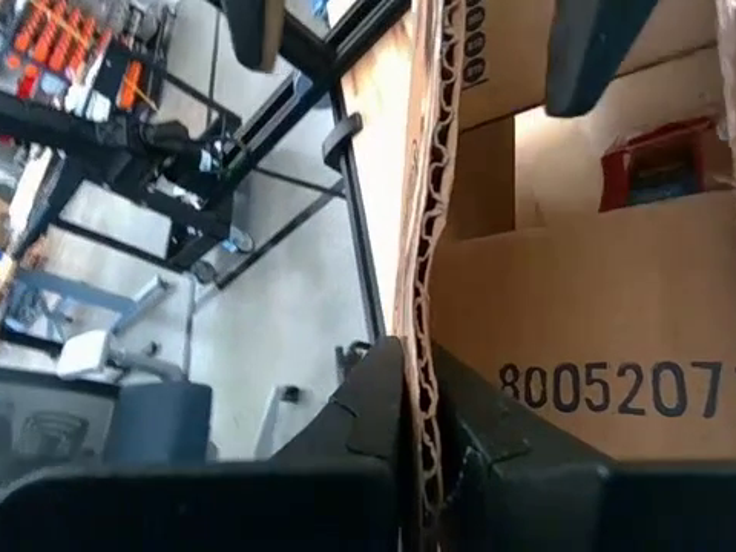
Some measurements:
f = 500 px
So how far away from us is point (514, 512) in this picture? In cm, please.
5.2 cm from the camera.
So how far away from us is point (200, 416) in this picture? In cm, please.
112.1 cm from the camera.
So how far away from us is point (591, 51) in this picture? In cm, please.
7.7 cm from the camera.
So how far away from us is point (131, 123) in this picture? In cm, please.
61.1 cm from the camera.
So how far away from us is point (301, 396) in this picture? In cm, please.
164.2 cm from the camera.
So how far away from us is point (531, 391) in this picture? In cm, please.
14.7 cm from the camera.
